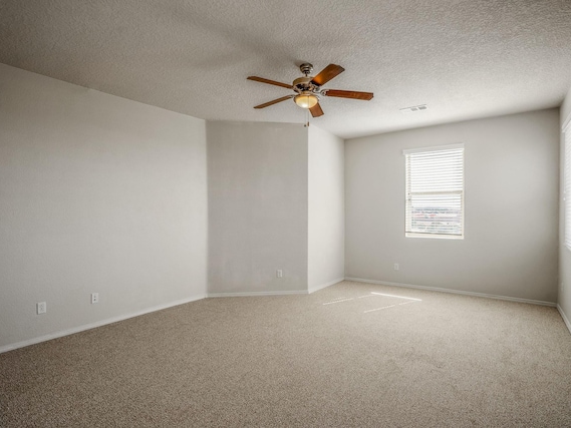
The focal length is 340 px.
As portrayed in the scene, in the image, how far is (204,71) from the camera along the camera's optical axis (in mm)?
3262

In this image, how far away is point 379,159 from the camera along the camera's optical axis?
5.96 metres

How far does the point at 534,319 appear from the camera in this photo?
13.1 feet

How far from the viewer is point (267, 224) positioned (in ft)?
17.0

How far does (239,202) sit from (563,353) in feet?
13.3

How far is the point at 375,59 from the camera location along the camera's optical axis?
3.04 m

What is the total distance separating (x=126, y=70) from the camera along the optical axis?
3.23 meters

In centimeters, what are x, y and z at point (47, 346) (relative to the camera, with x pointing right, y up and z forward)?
(-225, -125, 311)

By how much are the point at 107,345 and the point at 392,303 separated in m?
3.52

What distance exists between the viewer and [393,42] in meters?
2.74

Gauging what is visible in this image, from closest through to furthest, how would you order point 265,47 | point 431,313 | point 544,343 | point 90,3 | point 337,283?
1. point 90,3
2. point 265,47
3. point 544,343
4. point 431,313
5. point 337,283

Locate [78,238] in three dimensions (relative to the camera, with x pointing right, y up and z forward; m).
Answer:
(-2.24, -0.26, 3.57)

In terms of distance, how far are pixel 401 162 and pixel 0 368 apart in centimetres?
568

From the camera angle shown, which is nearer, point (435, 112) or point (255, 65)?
point (255, 65)

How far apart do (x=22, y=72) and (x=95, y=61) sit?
81 cm

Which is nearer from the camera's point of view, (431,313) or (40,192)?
(40,192)

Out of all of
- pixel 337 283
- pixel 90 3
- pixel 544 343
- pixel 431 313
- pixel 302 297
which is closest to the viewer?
pixel 90 3

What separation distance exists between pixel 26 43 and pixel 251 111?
250cm

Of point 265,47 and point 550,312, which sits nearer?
point 265,47

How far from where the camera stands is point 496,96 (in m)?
4.05

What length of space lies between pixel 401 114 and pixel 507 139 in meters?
1.54

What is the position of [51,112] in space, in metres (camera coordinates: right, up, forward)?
(-2.40, 1.04, 3.37)

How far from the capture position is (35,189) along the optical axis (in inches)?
128
